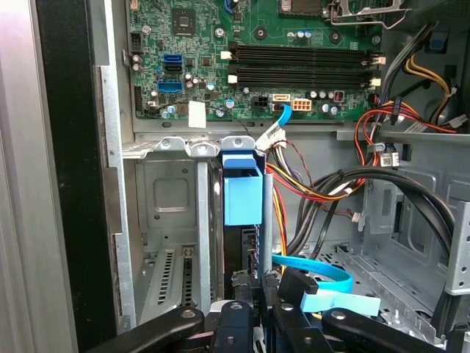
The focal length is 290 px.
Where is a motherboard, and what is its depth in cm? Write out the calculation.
Pixel: (245, 58)
Edge pixels: (130, 60), (380, 60)
Apparent span = 380 - 130 = 250 px
Actual span ≈ 23.8 cm
Depth = focal length × actual span / apparent span = 290 × 23.8 / 250 = 27.6 cm
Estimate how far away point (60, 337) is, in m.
0.323
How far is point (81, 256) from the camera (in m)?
0.133
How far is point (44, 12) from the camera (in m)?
0.113
